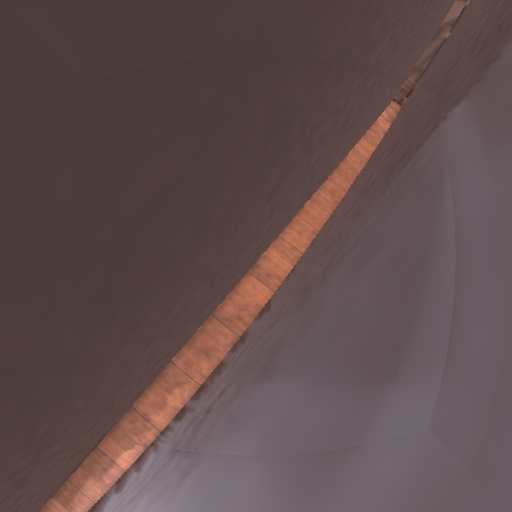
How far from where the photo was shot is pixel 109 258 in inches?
10.39

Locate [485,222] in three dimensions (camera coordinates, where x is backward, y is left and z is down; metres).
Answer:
(-0.088, -0.113, -0.016)

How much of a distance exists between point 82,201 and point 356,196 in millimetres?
940

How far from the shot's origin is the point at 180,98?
192 millimetres

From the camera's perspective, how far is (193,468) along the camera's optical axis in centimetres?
21.2

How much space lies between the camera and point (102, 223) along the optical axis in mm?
217

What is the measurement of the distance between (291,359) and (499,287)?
219 mm

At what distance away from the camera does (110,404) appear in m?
0.71

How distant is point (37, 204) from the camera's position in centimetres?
13.3

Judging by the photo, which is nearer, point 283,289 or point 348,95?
point 348,95

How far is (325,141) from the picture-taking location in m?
0.94

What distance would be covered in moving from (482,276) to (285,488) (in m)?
0.13

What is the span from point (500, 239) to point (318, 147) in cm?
93.4

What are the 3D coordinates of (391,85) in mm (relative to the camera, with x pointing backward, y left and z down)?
(-1736, -1246, -1568)

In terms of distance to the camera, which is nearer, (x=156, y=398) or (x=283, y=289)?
(x=283, y=289)

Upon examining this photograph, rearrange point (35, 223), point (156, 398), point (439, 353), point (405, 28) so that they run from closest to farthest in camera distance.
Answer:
1. point (439, 353)
2. point (35, 223)
3. point (405, 28)
4. point (156, 398)

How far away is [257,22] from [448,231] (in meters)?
0.25

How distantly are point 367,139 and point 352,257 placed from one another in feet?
10.77

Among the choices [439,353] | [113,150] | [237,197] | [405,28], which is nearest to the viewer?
[439,353]

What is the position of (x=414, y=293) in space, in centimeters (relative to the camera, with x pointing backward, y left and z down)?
(-12.2, -8.8, 2.1)

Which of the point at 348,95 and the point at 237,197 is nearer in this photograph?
the point at 237,197

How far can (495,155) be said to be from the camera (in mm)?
100

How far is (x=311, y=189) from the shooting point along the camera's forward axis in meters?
1.73
